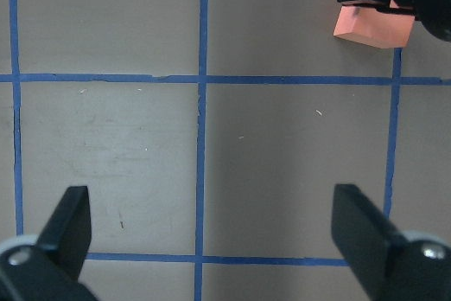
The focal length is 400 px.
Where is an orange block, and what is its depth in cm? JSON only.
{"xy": [365, 26], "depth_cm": 43.9}
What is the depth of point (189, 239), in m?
0.534
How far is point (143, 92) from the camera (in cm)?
51.7
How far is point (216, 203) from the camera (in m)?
0.528
